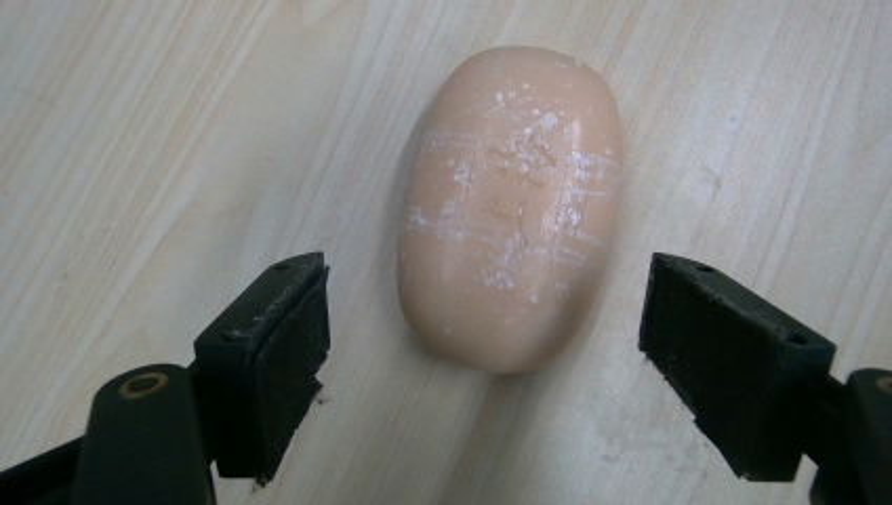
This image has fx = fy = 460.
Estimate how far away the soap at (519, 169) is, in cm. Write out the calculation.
Real size ≈ 8.7 cm
Opposite edges: (471, 364), (549, 52)
Size in the image = sqrt((549 - 471)^2 + (364 - 52)^2) = 322 px
Distance from the camera = focal length * real size / size in the image = 460 * 8.7 / 322 = 12.4 cm
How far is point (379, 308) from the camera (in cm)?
14.3
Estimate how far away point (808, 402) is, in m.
0.066
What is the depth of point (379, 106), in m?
0.149
